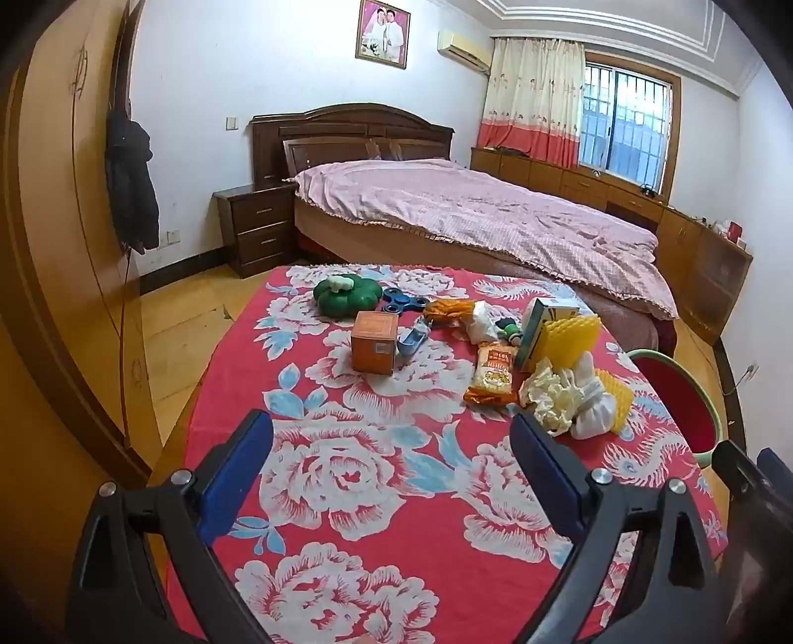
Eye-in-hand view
<question>Which direction, right or left, gets the orange carton at column 372, row 341 over to the orange snack packet at column 491, row 388?
Options: left | right</question>
<answer>right</answer>
<question>Does the width of the orange carton at column 372, row 341 exceed 99 mm?
Options: No | Yes</question>
<answer>No</answer>
